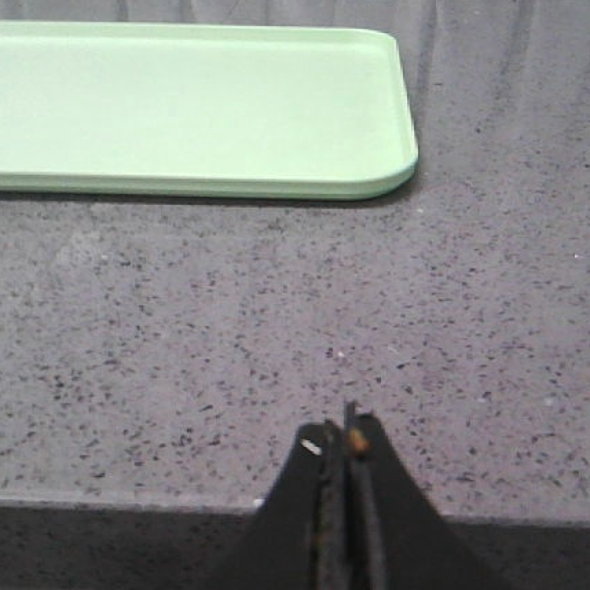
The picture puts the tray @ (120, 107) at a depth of 392 mm.
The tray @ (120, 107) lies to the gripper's left.
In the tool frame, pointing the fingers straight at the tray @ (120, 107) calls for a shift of 125 mm to the left and 30 mm up.
